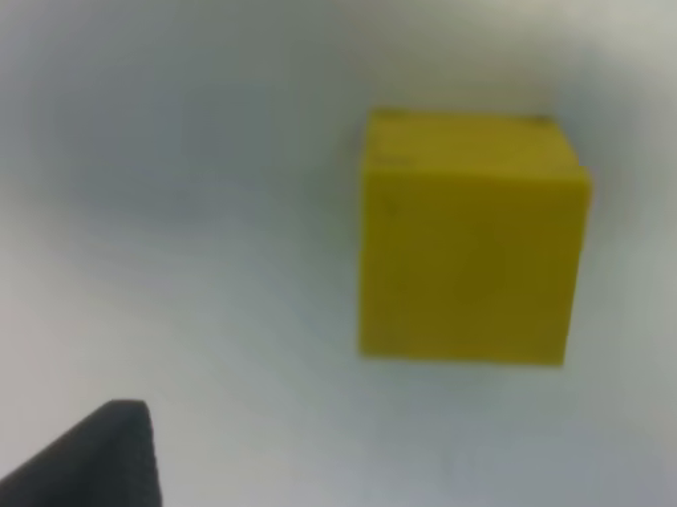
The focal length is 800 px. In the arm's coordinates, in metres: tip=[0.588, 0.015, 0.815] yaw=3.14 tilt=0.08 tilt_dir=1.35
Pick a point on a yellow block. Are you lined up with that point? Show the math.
Yellow block: at (469, 235)
Going straight down, the gripper lands at: (436, 339)
Offset right in the picture: about 0.005 m
Offset up in the picture: about 0.021 m
Picture right, in the arm's axes = (cos(yaw), sin(yaw)) = (cos(3.14), sin(3.14)) = (-1.000, 0.002)
Picture up, in the arm's axes = (-sin(yaw), cos(yaw)) = (-0.002, -1.000)
Move = offset right * picture right + offset up * picture up = 0.005 * (-1.000, 0.002) + 0.021 * (-0.002, -1.000) = (-0.005, -0.021) m
Goal = tip + move = (0.588, 0.015) + (-0.005, -0.021) = (0.583, -0.006) m
Distance to move = sqrt((-0.005)^2 + (-0.021)^2) = 0.022 m
Lined up (within 0.02 m)? 0.022 >= 0.02, so no
